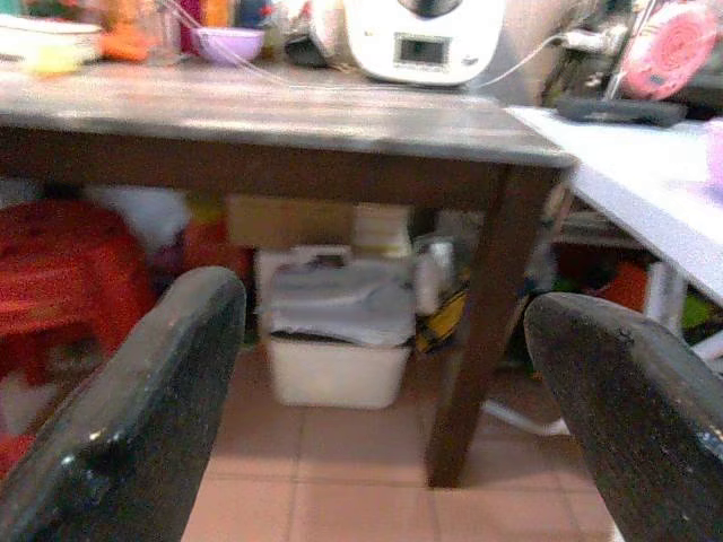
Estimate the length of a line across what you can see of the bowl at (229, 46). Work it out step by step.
Actual size ≈ 13.3 cm
Opposite edges: (194, 45), (260, 47)
Apparent size = √((260 - 194)² + (47 - 45)²) = 66 px
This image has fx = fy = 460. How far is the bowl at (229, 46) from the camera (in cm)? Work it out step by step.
Distance from the camera = focal length · actual size / apparent size = 460 · 13.3 / 66 = 92.7 cm
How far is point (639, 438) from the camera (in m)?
0.07
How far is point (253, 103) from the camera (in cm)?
62.3
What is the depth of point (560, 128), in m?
0.70
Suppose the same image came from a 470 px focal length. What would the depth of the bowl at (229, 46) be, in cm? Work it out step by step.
Distance from the camera = focal length · actual size / apparent size = 470 · 13.3 / 66 = 94.7 cm
